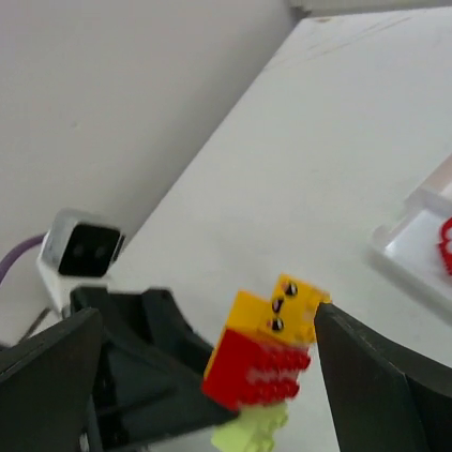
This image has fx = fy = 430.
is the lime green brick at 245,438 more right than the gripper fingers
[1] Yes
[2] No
[1] Yes
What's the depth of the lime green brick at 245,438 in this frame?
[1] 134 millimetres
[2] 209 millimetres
[2] 209 millimetres
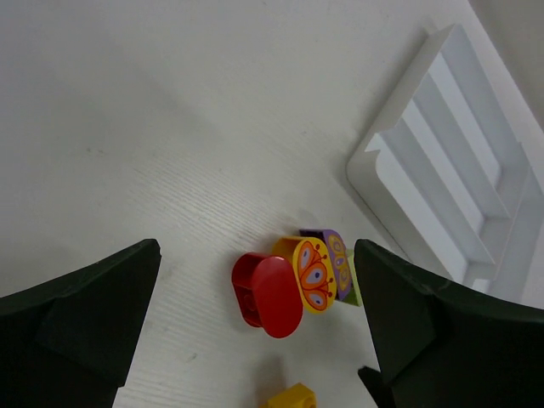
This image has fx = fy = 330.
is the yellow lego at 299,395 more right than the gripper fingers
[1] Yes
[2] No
[1] Yes
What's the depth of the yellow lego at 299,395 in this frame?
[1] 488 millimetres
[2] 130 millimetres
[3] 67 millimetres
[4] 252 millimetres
[4] 252 millimetres
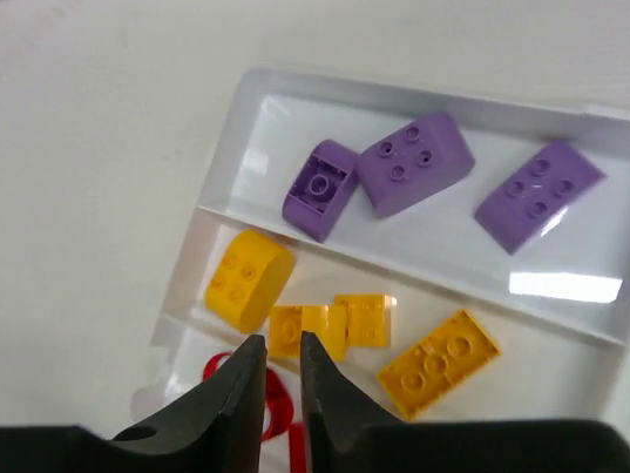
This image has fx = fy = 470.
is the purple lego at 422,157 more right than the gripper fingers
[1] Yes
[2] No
[1] Yes
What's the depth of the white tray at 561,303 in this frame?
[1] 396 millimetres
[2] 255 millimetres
[2] 255 millimetres
